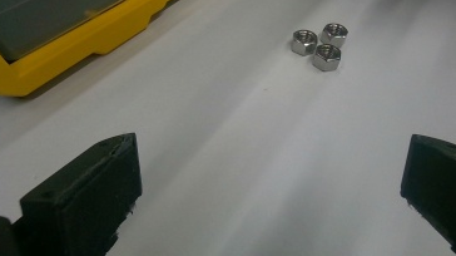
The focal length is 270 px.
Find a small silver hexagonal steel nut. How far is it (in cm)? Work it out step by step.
Pixel: (305, 37)
Endpoints: (301, 54), (307, 30)
Span in the image = √((307 - 301)² + (54 - 30)²) = 25 px
Actual span ≈ 2.2 cm
Depth = focal length × actual span / span in the image = 270 × 2.2 / 25 = 23.8 cm
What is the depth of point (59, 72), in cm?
21.0
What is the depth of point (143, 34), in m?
0.254
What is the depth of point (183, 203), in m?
0.163
